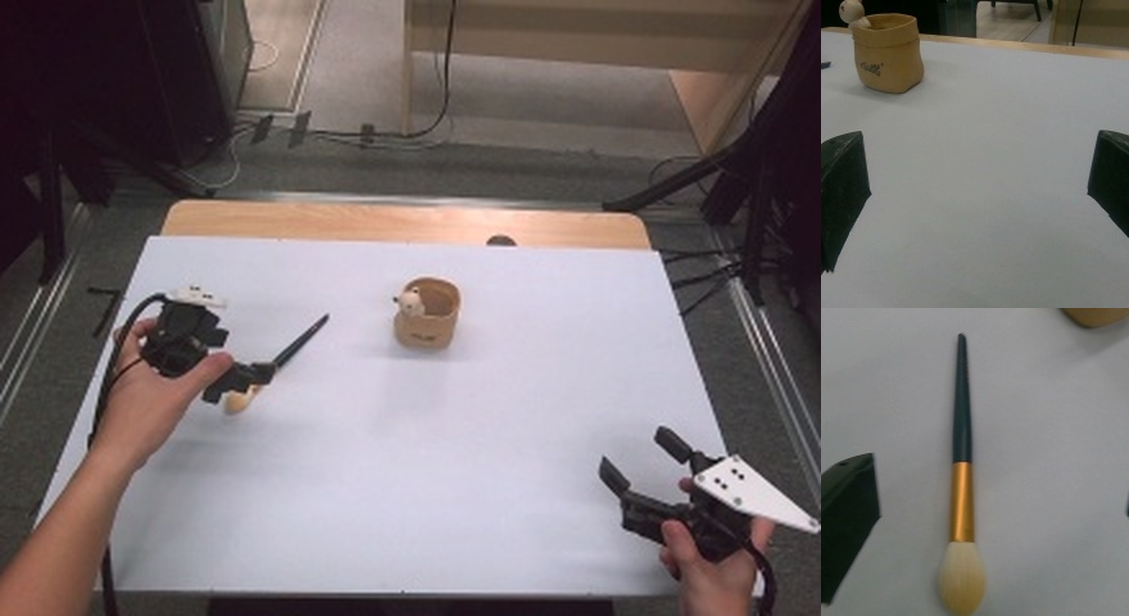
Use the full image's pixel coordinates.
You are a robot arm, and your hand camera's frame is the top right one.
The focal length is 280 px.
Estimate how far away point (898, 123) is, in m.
0.292
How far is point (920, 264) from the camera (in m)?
0.167
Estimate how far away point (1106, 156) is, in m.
0.093
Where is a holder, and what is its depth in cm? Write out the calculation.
Location: (885, 53)
Opposite edges: (854, 49), (918, 40)
Apparent size = √((918 - 854)² + (49 - 40)²) = 65 px
Real size ≈ 7.8 cm
Distance = focal length × real size / apparent size = 280 × 7.8 / 65 = 33.6 cm
